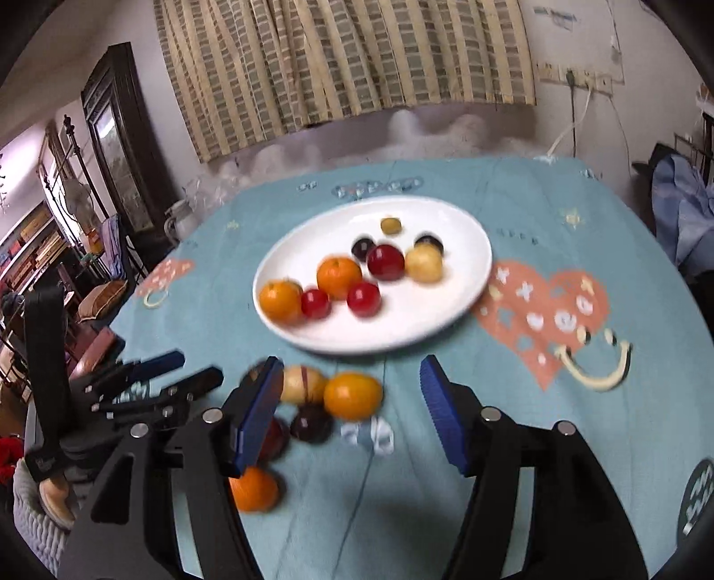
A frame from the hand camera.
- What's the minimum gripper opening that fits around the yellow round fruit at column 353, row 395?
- About 3.9 cm.
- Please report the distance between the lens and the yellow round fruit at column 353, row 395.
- About 17.3 cm.
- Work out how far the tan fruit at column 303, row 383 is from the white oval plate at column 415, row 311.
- About 12.1 cm.
